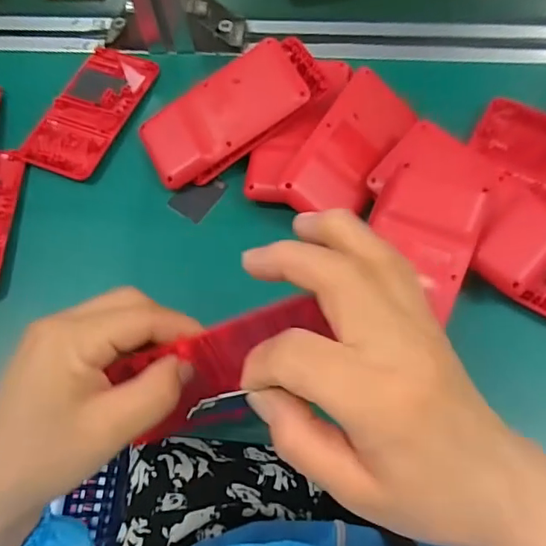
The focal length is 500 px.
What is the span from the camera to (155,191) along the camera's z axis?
0.370 metres

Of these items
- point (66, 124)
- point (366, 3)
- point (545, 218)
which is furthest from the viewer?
point (366, 3)

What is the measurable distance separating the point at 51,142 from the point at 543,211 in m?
0.353

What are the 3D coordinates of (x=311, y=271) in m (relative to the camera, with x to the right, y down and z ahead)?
(0.014, -0.001, 0.181)

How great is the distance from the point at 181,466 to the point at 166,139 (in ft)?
1.060

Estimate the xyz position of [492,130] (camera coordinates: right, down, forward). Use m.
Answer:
(0.163, -0.106, 0.373)

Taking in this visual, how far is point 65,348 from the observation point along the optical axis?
195 millimetres

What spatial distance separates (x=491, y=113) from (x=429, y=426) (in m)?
0.295

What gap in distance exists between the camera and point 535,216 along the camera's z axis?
30.9 centimetres

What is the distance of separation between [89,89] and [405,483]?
374 millimetres

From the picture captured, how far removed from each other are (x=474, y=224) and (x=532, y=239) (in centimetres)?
3.7

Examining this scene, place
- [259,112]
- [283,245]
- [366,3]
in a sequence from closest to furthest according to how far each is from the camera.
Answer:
[283,245]
[259,112]
[366,3]

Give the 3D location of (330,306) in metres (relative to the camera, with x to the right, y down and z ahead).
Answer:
(0.021, 0.012, 0.179)

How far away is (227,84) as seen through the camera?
1.188 ft

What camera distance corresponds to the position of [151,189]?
1.216 ft

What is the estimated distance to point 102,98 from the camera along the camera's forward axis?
39.7 cm

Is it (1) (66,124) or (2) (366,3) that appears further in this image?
(2) (366,3)

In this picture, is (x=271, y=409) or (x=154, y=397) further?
(x=154, y=397)

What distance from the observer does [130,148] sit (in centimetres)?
38.2

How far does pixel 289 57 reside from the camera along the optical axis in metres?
0.360

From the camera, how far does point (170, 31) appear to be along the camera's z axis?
0.403 metres

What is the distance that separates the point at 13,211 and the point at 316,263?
27.6cm
